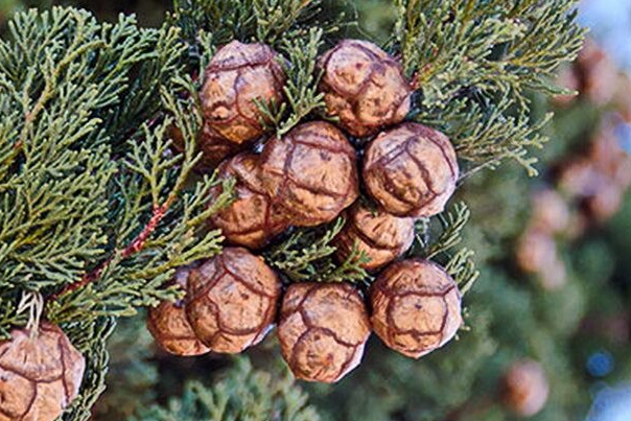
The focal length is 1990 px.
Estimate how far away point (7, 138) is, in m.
0.536
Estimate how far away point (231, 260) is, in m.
0.543
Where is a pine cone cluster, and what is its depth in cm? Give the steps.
Location: (311, 201)
Edge pixels: (299, 376), (340, 43)
Size in the image = sqrt((340 - 299)^2 + (376 - 43)^2) = 336 px
True size ≈ 9.0 cm
Distance = focal length * true size / size in the image = 1990 * 9.0 / 336 = 53.3 cm
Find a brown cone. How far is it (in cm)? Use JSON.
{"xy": [27, 379], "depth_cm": 52.4}
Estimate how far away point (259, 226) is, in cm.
54.3
